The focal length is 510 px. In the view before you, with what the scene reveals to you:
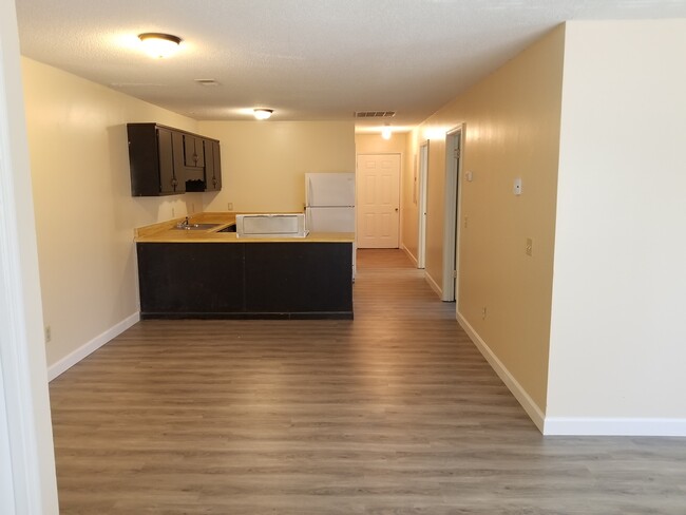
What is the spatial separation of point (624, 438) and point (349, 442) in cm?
157

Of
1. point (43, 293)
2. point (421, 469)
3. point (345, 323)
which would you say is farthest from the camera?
point (345, 323)

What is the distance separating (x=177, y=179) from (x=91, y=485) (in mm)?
3668

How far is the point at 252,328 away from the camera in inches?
203

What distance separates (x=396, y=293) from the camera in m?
6.64

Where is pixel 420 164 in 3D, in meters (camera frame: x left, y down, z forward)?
(-1.22, -1.46, 8.05)

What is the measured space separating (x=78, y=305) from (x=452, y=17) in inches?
140

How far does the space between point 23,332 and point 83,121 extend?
11.5ft

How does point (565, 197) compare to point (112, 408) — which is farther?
point (112, 408)

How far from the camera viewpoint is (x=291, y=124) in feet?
24.5

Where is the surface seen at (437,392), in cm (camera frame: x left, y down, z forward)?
(-66, 94, 360)

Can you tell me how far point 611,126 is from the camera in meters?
2.75

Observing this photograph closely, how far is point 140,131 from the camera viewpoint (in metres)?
4.96

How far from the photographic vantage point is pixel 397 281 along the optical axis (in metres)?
7.41

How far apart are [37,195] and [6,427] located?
2796mm

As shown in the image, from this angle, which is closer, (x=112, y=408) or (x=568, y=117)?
(x=568, y=117)

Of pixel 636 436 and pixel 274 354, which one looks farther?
pixel 274 354

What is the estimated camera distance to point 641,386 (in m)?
2.94

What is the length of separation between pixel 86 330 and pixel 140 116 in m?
2.34

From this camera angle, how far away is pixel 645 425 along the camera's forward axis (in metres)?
2.96

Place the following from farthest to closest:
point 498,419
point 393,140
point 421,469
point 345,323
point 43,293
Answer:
point 393,140, point 345,323, point 43,293, point 498,419, point 421,469

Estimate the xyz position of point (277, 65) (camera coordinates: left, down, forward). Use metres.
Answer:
(0.48, -1.40, 3.76)

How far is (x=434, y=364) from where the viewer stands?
13.6 feet
